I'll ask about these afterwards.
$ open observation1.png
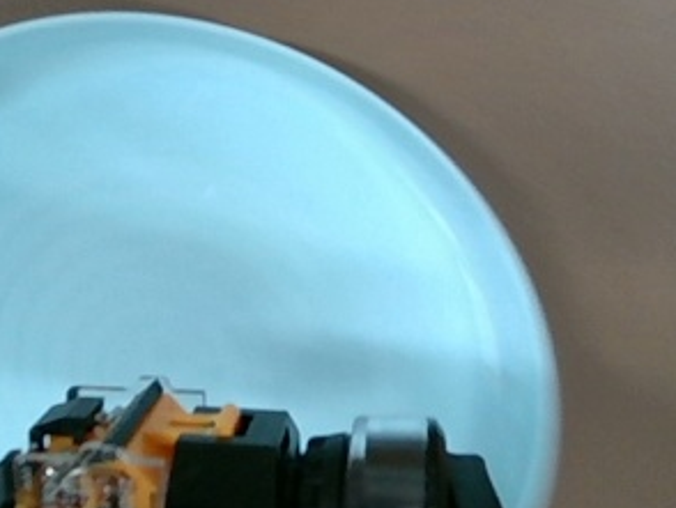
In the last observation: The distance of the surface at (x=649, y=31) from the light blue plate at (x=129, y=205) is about 12.5 centimetres.
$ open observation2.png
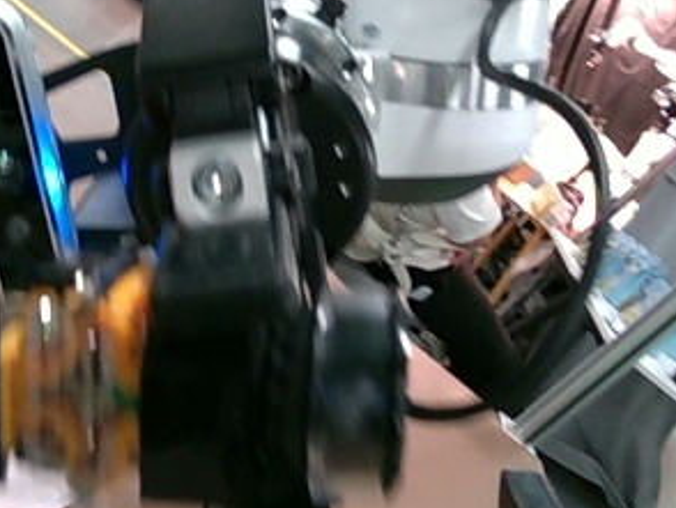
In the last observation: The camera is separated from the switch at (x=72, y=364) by 21.9 centimetres.
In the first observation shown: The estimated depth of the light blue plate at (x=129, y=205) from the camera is 21.2 centimetres.
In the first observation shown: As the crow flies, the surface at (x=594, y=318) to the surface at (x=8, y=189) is 14.4 centimetres.
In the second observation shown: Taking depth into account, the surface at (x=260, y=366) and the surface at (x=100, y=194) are 11.0 centimetres apart.
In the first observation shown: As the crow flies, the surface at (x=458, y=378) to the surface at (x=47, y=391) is 10.5 centimetres.
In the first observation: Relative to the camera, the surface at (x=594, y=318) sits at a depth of 21.9 centimetres.
